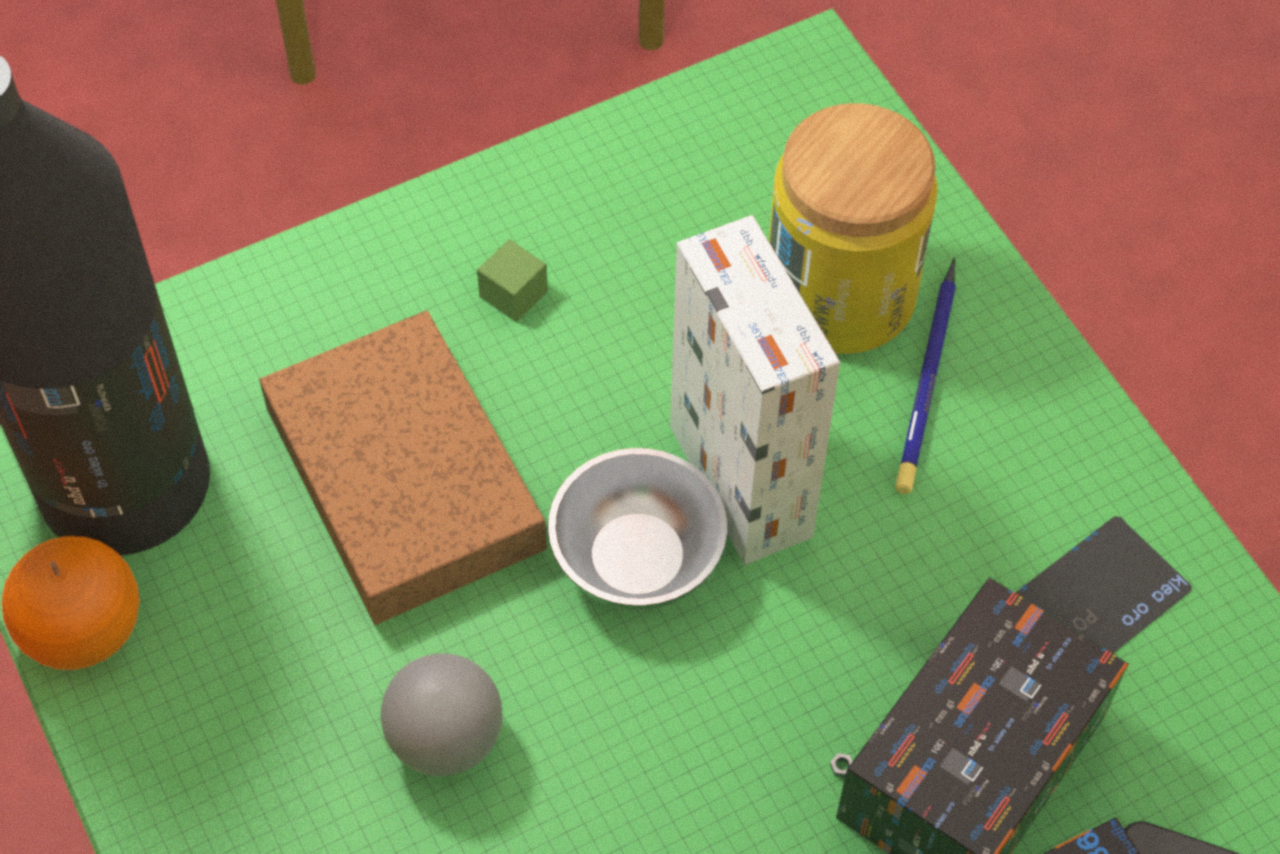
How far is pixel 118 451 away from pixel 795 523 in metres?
0.326

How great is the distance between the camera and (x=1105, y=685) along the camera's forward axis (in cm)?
101.1

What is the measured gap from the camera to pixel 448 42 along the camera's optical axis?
95.74 inches

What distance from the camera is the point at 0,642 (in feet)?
6.724

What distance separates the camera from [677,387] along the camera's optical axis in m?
1.106

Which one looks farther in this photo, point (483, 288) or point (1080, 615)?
point (483, 288)

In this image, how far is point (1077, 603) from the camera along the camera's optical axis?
3.603 ft

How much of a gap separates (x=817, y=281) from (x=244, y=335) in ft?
1.002

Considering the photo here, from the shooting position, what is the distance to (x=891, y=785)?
0.985m

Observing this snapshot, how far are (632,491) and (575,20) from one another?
141.8cm

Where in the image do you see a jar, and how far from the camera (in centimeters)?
(855, 220), 107.6 centimeters

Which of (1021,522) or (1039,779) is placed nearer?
(1039,779)

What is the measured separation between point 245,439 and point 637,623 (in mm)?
227

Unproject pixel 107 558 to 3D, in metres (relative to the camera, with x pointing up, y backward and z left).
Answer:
(-0.062, -1.051, 0.252)

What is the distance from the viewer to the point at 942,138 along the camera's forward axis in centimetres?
236.8

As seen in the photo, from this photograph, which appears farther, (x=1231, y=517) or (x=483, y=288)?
(x=1231, y=517)

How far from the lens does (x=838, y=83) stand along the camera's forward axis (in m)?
1.272

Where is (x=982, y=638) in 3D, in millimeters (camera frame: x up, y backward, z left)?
(-97, -1023, -157)
